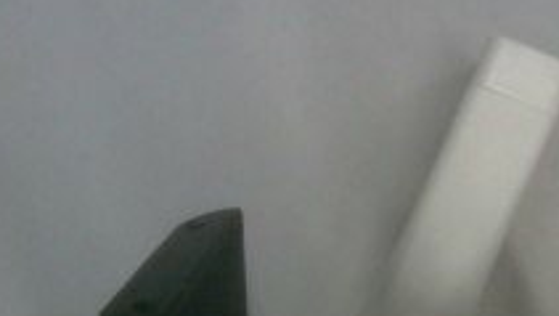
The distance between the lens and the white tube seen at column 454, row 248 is 116 millimeters.
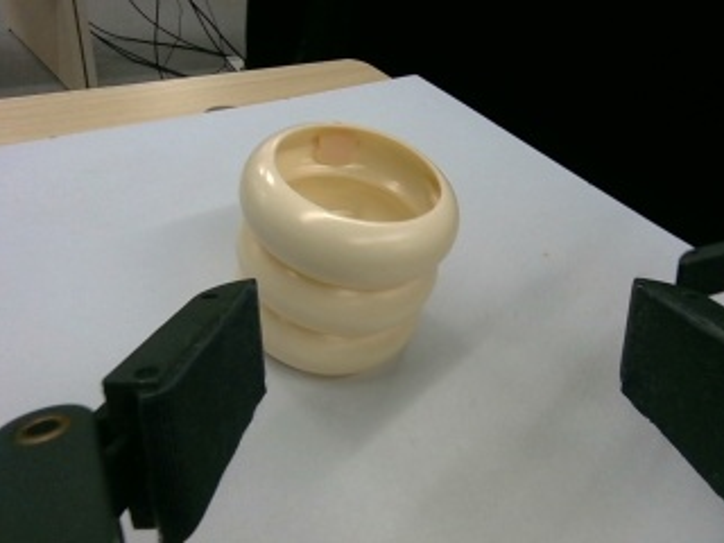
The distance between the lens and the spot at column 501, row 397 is 278 millimeters.
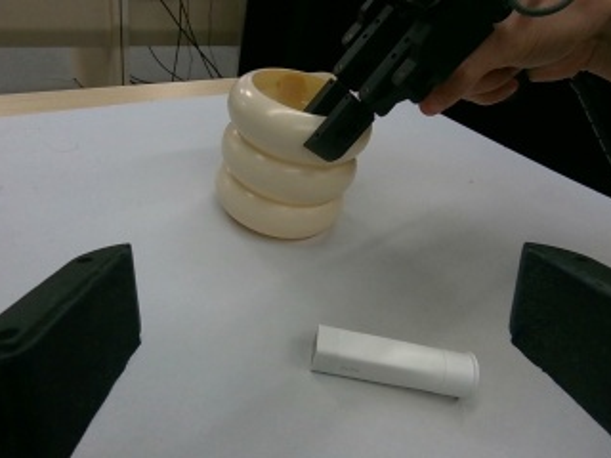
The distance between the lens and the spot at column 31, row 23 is 1395 millimeters.
